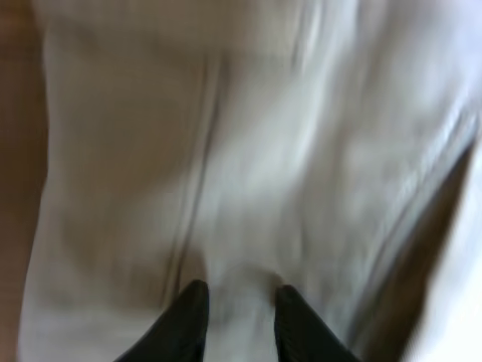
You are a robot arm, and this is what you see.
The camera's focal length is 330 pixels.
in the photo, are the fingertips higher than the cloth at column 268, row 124 No.
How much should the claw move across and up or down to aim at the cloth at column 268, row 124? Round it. 0 in to the right, then 2 in up.
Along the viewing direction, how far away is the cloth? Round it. 4 in.
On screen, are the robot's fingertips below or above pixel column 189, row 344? Above.
